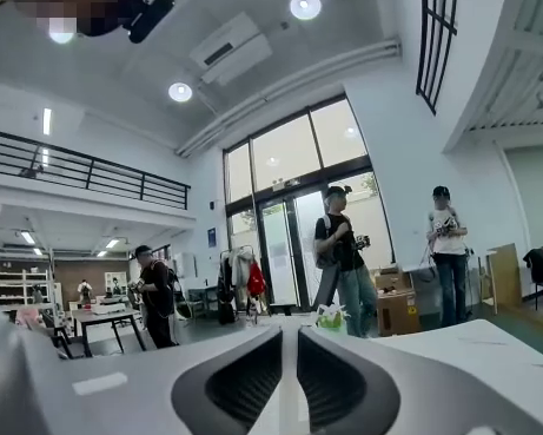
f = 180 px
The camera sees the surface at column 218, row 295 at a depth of 3687 millimeters.
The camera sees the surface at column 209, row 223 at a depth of 4418 millimeters.
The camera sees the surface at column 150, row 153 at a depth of 4370 millimeters.
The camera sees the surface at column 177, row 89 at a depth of 3341 millimeters.
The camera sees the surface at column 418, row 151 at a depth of 2235 millimeters.
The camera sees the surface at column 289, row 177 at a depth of 3798 millimeters.
